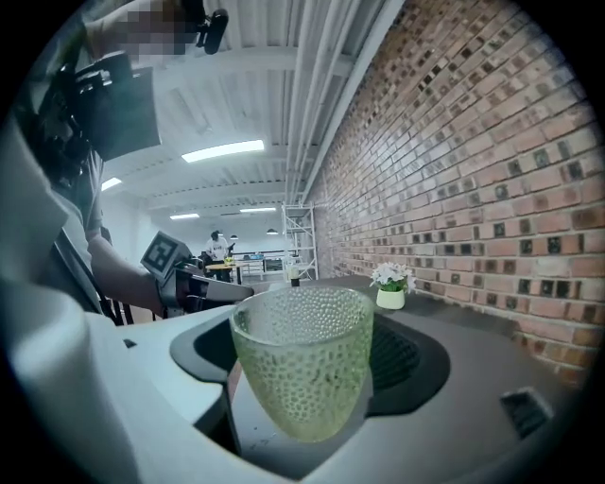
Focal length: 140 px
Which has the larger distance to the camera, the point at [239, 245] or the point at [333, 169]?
the point at [239, 245]
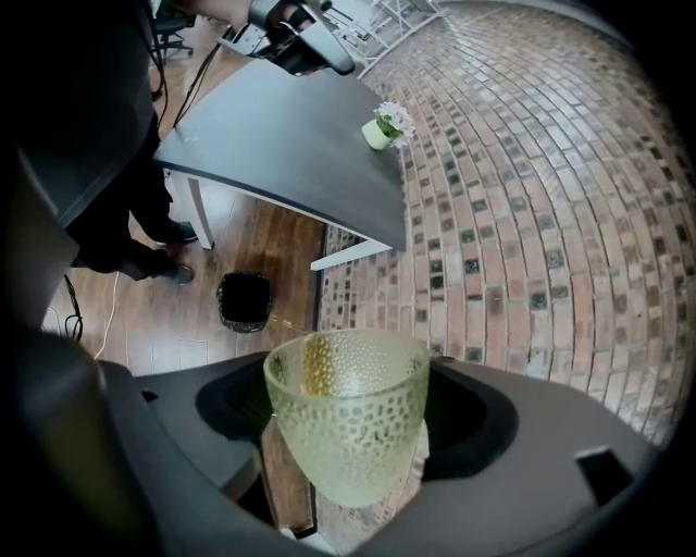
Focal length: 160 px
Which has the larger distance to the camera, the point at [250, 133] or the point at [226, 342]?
the point at [226, 342]
